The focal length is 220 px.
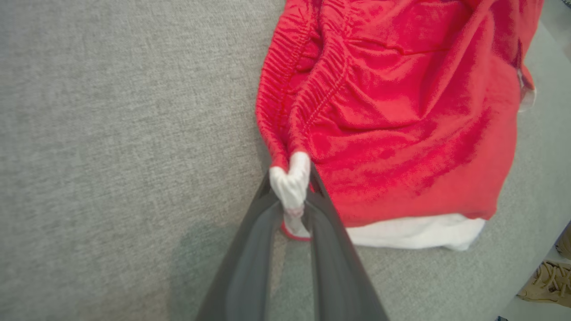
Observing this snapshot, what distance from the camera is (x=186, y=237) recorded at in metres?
0.087

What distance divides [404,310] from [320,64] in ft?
0.437

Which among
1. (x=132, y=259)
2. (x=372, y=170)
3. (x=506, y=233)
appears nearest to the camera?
(x=132, y=259)

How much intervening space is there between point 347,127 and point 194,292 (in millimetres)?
99

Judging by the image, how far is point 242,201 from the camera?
0.096 meters

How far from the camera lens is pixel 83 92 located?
89 mm

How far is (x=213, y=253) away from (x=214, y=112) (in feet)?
0.204

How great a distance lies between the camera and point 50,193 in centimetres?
7.7

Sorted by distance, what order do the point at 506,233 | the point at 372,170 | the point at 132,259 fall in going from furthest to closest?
the point at 506,233 > the point at 372,170 > the point at 132,259

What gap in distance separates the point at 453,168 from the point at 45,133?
183 millimetres

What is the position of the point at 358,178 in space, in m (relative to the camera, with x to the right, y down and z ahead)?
(0.036, 0.012, 0.107)

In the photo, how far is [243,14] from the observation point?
0.126 metres

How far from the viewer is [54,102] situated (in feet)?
0.280

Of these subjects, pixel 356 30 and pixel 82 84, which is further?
pixel 356 30

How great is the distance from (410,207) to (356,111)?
0.054 metres

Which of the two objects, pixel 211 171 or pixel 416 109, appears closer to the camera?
pixel 211 171

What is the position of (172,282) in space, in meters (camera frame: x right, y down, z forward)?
(-0.043, 0.049, 0.082)

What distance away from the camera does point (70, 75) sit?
0.296 ft

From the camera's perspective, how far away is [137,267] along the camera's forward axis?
79 millimetres

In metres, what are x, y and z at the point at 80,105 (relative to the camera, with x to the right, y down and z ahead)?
(-0.085, -0.020, 0.088)

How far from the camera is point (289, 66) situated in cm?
11.3

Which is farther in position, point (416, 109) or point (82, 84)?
point (416, 109)
